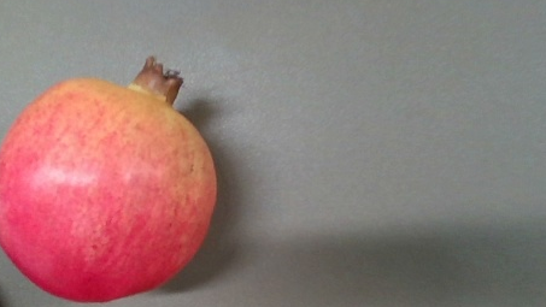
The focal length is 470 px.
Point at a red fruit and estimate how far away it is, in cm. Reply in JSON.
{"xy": [103, 186], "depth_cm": 13.6}
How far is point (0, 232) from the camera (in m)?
0.150
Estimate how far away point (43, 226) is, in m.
0.141
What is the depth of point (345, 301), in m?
0.191
